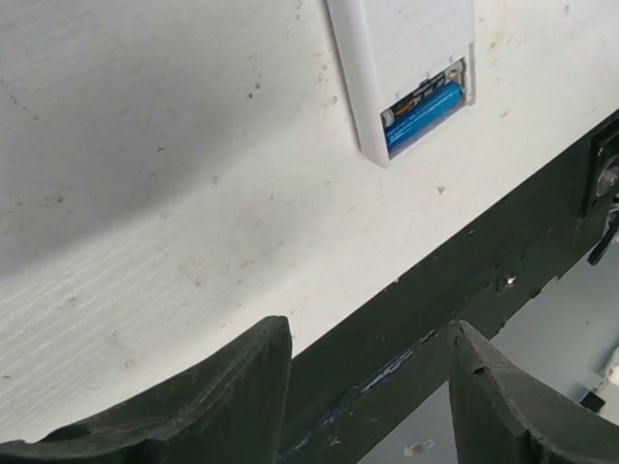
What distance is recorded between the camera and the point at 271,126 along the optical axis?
19.3 centimetres

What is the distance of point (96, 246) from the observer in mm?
175

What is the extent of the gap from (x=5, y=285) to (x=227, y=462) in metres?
0.102

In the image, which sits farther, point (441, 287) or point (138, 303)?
point (441, 287)

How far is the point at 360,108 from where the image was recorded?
20.1 centimetres

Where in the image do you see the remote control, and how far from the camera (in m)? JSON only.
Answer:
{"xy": [399, 25], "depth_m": 0.181}

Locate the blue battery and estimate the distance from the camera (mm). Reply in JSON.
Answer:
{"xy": [423, 113], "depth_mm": 215}

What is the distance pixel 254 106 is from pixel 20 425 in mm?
126

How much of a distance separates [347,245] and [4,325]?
0.425 ft

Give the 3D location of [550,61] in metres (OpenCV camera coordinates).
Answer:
(0.123, -0.087, 0.277)

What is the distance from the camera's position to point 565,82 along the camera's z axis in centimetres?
29.6

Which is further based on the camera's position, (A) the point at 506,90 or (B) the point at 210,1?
(A) the point at 506,90

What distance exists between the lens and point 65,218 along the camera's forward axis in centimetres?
16.5

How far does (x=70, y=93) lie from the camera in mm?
151

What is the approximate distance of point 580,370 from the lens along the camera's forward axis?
632 mm

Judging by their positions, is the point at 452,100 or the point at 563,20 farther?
the point at 563,20

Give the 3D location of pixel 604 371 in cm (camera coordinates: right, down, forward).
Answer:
(41.1, 19.4, 72.5)

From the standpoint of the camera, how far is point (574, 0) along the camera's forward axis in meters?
0.264

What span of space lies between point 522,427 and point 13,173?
136mm
